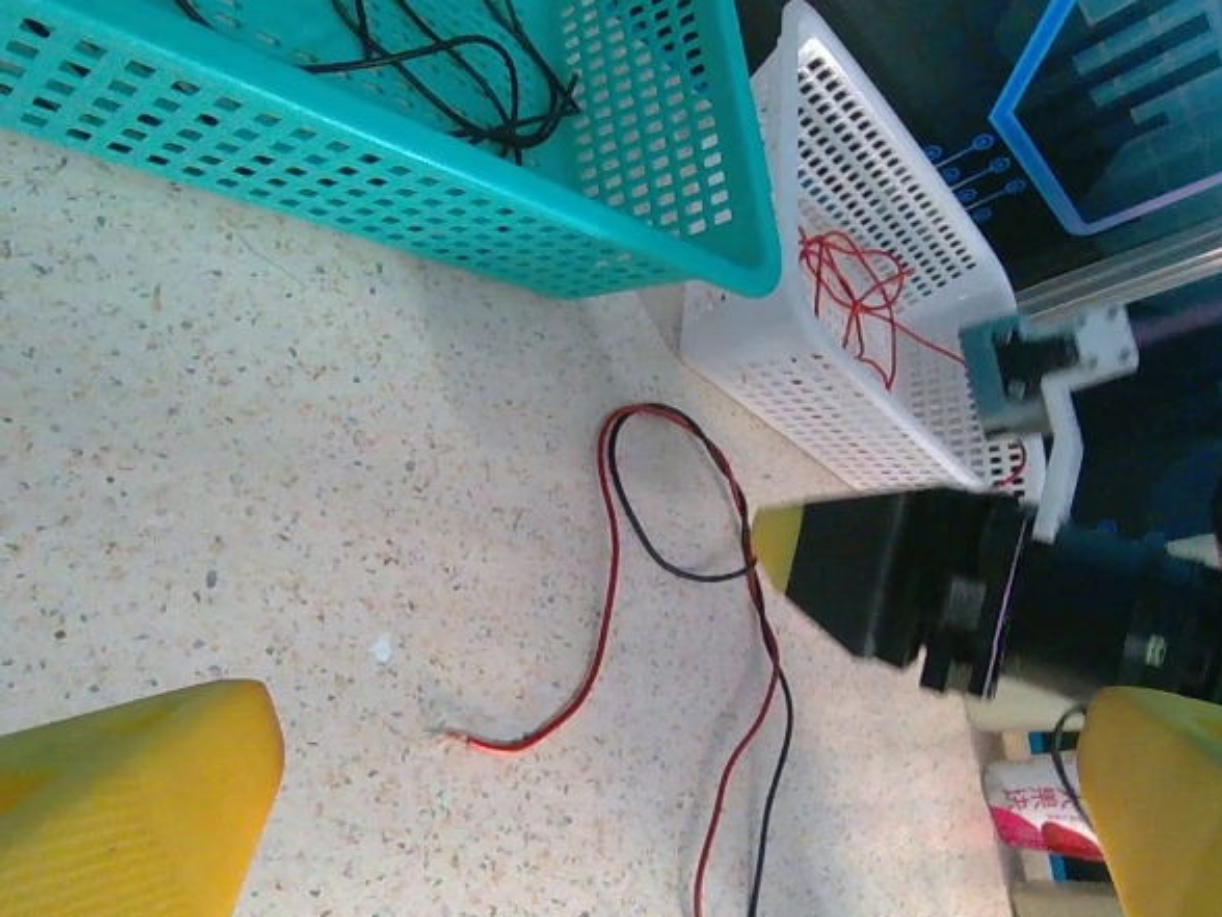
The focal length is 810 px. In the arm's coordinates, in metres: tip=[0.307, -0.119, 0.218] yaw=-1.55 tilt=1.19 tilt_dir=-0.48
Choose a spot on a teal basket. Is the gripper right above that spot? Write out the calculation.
Teal basket: pixel (416, 163)
Spot straight below the gripper: (81, 786)
Error right in the image ≈ 0.004 m
Error up in the image ≈ 0.159 m
Image right, in the arm's axes = (cos(yaw), sin(yaw)) = (cos(-1.55), sin(-1.55)) = (0.021, -1.000)
Image up, in the arm's axes = (-sin(yaw), cos(yaw)) = (1.000, 0.021)
Move = error right * image right + error up * image up = 0.004 * (0.021, -1.000) + 0.159 * (1.000, 0.021) = (0.159, -0.001) m
New position = tip + move = (0.307, -0.119) + (0.159, -0.001) = (0.466, -0.120) m
Length of the move = sqrt(0.159^2 + (-0.001)^2) = 0.159 m
Lined up (within 0.02 m)? 0.159 >= 0.02, so no
